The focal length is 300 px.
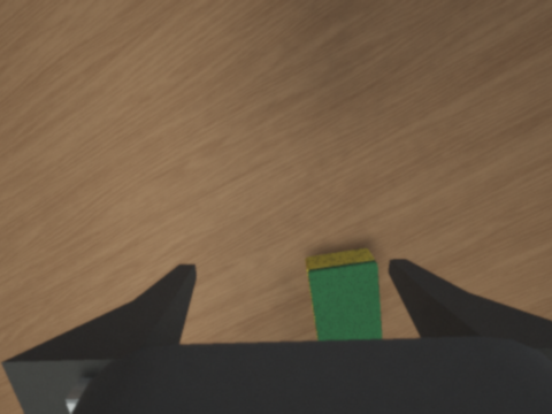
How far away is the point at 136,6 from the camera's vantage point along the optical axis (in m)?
0.249

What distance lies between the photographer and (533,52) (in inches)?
10.44

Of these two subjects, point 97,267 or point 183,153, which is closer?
point 183,153

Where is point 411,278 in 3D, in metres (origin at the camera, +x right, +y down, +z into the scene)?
(0.047, 0.025, 0.107)

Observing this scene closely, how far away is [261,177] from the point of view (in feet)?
0.976

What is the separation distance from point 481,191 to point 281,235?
0.665ft

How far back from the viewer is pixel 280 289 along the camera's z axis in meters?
0.339

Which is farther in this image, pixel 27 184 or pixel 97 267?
pixel 97 267

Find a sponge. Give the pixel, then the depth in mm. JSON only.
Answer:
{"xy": [345, 294], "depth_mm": 305}

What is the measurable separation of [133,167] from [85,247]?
10.8 centimetres

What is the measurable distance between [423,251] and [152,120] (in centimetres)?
30.3

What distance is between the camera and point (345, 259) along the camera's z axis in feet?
1.008

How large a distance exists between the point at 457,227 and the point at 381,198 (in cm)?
8.7

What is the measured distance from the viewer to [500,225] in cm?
31.8

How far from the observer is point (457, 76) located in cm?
27.1

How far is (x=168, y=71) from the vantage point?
0.871ft

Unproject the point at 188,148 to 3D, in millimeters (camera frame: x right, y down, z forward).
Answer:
(-84, -55, 287)

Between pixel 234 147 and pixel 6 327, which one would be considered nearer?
pixel 234 147
